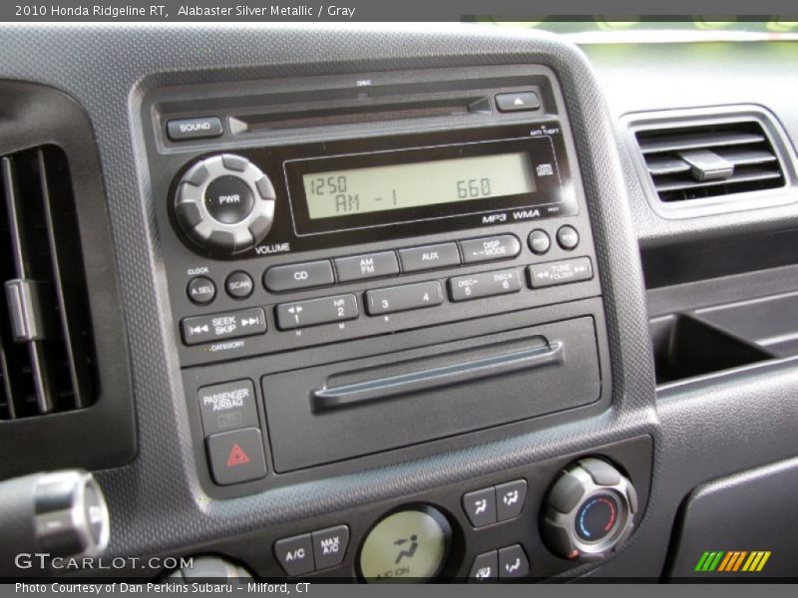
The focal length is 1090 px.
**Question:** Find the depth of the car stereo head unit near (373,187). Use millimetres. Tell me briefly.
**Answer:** Along the camera's viewing axis, the car stereo head unit near (373,187) is 509 mm out.

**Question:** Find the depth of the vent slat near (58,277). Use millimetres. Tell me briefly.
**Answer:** Along the camera's viewing axis, the vent slat near (58,277) is 463 mm out.

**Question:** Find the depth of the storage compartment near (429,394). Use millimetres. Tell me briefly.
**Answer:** Along the camera's viewing axis, the storage compartment near (429,394) is 512 mm out.

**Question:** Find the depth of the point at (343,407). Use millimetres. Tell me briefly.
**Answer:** Along the camera's viewing axis, the point at (343,407) is 498 mm out.

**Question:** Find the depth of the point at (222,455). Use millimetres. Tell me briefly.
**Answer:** Along the camera's viewing axis, the point at (222,455) is 482 mm out.

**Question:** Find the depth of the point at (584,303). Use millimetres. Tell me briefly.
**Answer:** Along the camera's viewing axis, the point at (584,303) is 544 mm out.

